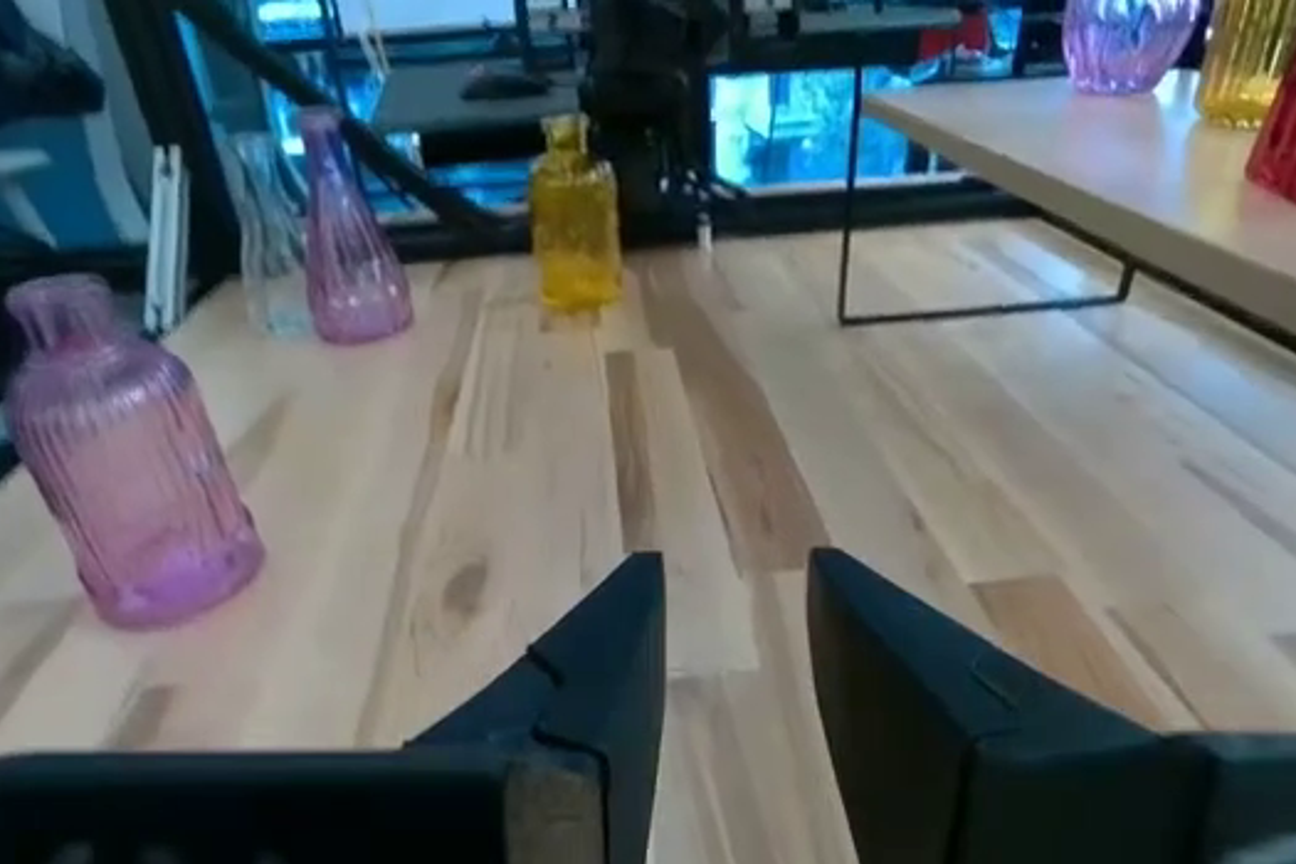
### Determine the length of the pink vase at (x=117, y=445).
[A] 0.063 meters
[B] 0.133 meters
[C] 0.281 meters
B

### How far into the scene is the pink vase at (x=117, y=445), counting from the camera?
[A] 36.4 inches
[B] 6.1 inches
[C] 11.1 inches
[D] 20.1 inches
C

